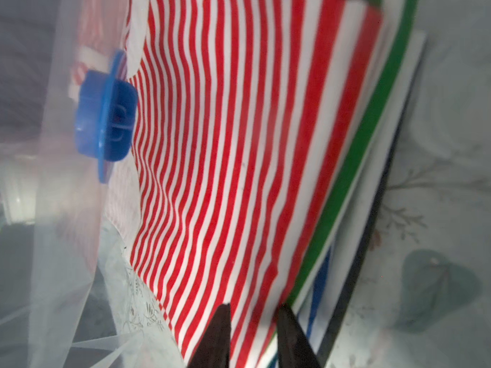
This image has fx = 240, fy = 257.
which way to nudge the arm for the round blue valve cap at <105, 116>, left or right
Left
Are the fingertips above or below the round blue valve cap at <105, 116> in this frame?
Below
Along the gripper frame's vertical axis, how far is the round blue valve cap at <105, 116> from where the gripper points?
Up 6.8 centimetres
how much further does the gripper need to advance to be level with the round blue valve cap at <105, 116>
2.8 centimetres
